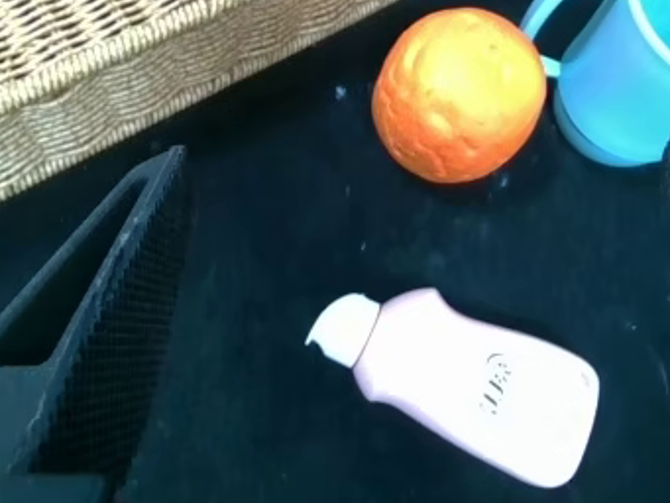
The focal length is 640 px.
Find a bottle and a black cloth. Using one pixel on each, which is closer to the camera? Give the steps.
Bottle: pixel (500, 390), depth ≈ 24.6 cm
Black cloth: pixel (543, 244), depth ≈ 30.3 cm
Comparison: 24.6 < 30.3
Closer to the camera: bottle
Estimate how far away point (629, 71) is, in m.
0.25
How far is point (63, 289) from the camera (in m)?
0.09
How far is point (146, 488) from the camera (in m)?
0.24
